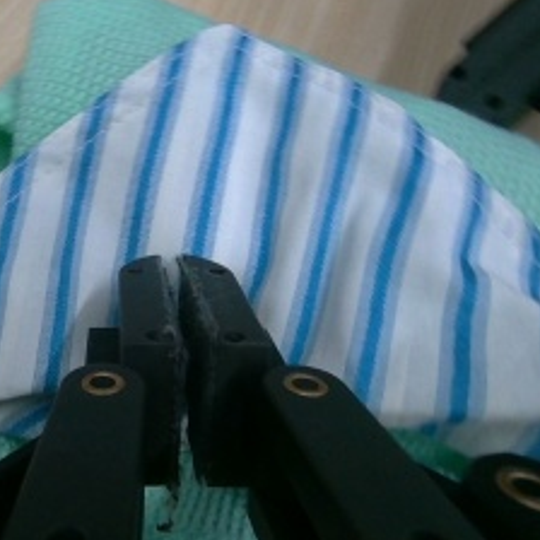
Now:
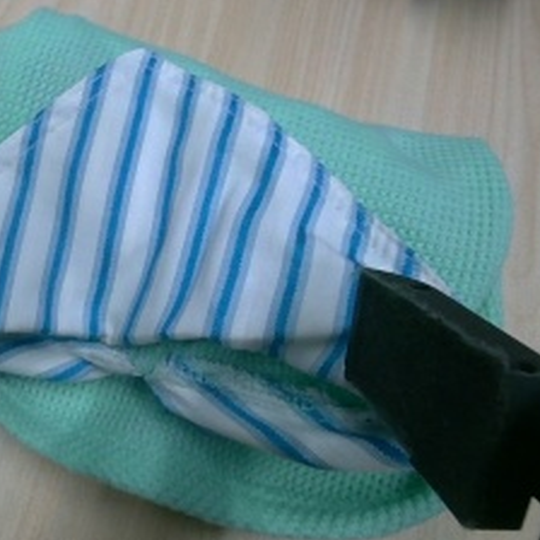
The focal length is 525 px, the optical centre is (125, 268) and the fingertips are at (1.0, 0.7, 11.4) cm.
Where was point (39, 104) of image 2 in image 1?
[100, 88]
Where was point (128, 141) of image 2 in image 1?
[216, 138]
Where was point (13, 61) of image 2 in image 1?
[66, 33]
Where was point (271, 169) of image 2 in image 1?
[415, 179]
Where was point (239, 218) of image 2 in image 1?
[378, 242]
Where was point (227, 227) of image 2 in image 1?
[361, 255]
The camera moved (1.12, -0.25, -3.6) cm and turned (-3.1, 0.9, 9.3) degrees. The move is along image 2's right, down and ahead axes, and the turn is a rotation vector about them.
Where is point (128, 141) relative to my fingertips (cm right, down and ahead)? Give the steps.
Same point in image 1: (216, 138)
Lens distortion: small
With the camera's turn undone = (216, 138) rotated by (3.1, -0.9, -9.3) degrees = (184, 95)
Parallax in x = 184 - 128 = 56 px
Pixels from centre = 184 - 125 = 59 px
Depth = (focal length · move right - pixels from centre · move ahead) / parallax = (525 · 1.12 - 59 · (-3.6)) / 56 = (588 - (-212.4)) / 56 = 800.4 / 56 = 14.3 cm
Right of the camera = (x - centre x) · depth / focal length = (128 - 125) · 14.3 / 525 = 0.1 cm
Down from the camera = (y - centre y) · depth / focal length = (141 - 268) · 14.3 / 525 = -3.5 cm
Offset = (right, down, depth) - fingertips = (0.1, -3.5, 14.3) - (1.0, 0.7, 11.4) = (-0.9, -4.2, 2.9) cm
Between the fingers? no
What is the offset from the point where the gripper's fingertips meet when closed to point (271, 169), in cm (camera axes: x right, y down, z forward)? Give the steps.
Same point in image 1: (415, 179)
Lens distortion: small
With the camera's turn undone = (415, 179) rotated by (3.1, -0.9, -9.3) degrees = (388, 105)
Parallax in x = 388 - 271 = 117 px
Pixels from centre = 388 - 125 = 263 px
Depth = (focal length · move right - pixels from centre · move ahead) / parallax = (525 · 1.12 - 263 · (-3.6)) / 117 = (588 - (-946.8)) / 117 = 1534.8 / 117 = 13.1 cm
Right of the camera = (x - centre x) · depth / focal length = (271 - 125) · 13.1 / 525 = 3.6 cm
Down from the camera = (y - centre y) · depth / focal length = (169 - 268) · 13.1 / 525 = -2.5 cm
Offset = (right, down, depth) - fingertips = (3.6, -2.5, 13.1) - (1.0, 0.7, 11.4) = (2.6, -3.2, 1.7) cm
Between the fingers? no
